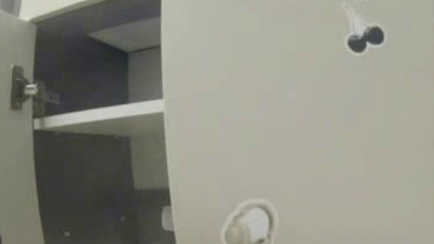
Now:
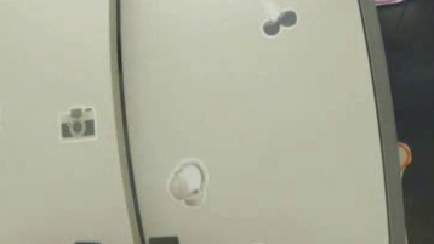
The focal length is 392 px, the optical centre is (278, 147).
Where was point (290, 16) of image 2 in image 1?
[376, 32]
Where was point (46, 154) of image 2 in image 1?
moved
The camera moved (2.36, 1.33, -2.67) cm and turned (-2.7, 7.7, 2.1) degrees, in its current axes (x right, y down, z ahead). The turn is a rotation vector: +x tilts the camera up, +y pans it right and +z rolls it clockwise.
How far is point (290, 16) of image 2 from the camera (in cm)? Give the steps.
Same point in image 1: (376, 32)
Lens distortion: too large to triangulate
Depth ~ 37.4 cm
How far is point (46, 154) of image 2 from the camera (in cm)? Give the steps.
Same point in image 1: it moved, so can't triangulate
Depth ~ 37.2 cm
